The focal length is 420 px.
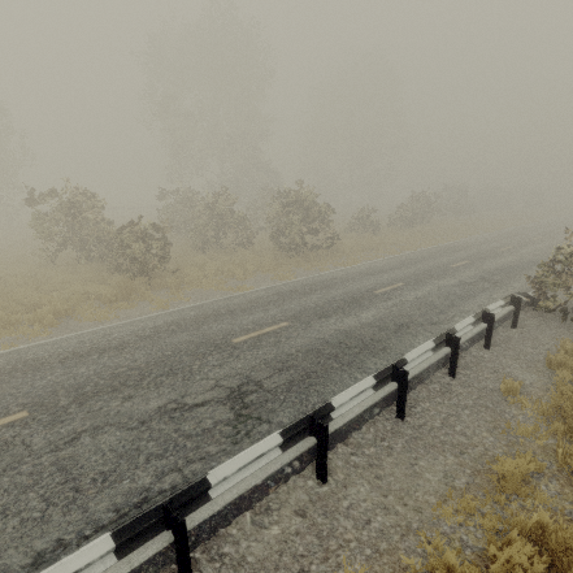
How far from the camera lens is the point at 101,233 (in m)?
18.3

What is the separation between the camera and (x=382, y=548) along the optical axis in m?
4.09

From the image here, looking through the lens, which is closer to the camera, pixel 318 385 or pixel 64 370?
pixel 318 385

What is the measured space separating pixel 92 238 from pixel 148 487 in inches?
593

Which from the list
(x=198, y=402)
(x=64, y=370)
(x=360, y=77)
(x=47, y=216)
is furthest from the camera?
(x=360, y=77)

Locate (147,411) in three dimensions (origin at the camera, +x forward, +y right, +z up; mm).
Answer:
(6430, -2174, -1976)

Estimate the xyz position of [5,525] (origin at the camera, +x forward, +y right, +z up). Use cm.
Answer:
(426, -297, -254)

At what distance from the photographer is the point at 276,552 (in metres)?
4.08

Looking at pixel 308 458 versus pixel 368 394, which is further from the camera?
pixel 368 394

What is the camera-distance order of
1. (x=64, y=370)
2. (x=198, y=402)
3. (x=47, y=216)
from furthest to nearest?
(x=47, y=216) → (x=64, y=370) → (x=198, y=402)

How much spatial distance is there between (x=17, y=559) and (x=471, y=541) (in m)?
4.61

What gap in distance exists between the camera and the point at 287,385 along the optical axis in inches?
287

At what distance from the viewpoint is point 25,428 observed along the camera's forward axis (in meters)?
6.01

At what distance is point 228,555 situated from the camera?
405cm

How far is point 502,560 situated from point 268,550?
225 centimetres

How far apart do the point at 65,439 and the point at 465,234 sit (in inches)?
1172

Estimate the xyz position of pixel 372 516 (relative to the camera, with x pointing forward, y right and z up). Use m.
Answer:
(4.53, 1.00, -2.67)

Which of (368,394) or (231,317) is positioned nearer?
(368,394)

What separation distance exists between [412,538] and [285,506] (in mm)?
1467

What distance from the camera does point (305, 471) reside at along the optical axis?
5281 mm
